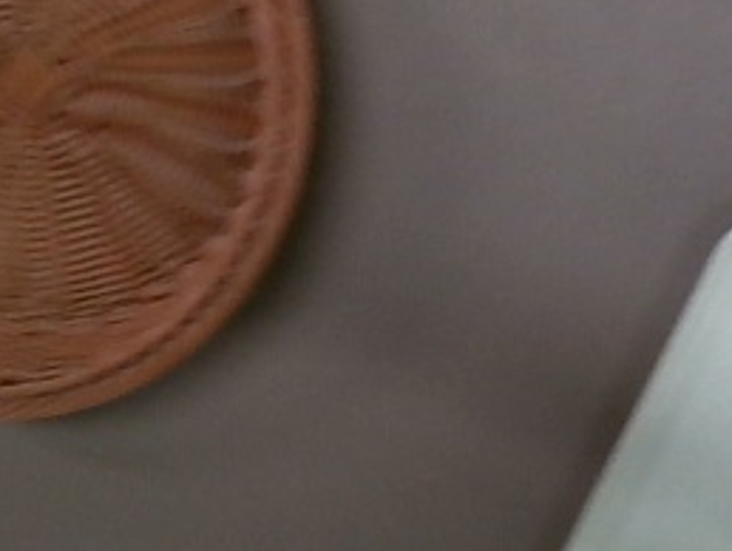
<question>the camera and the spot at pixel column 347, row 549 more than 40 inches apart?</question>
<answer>no</answer>
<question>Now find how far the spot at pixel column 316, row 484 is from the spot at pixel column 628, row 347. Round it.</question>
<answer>The distance is about 6 inches.</answer>
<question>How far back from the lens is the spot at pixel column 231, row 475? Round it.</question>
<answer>I'd estimate 22 inches.</answer>
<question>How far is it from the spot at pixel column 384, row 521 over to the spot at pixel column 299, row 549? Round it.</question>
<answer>Around 2 inches, point to point.</answer>
